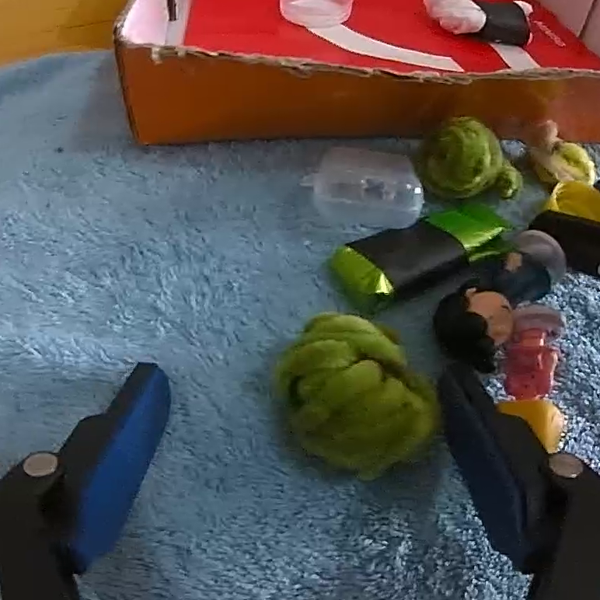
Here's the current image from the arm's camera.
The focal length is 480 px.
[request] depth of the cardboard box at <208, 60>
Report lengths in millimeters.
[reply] Approx. 137 mm
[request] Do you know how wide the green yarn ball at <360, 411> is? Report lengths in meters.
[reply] Approx. 0.031 m
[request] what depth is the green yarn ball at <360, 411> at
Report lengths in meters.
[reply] Approx. 0.100 m
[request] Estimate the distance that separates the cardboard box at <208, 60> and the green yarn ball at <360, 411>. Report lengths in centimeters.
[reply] Approx. 10.9 cm
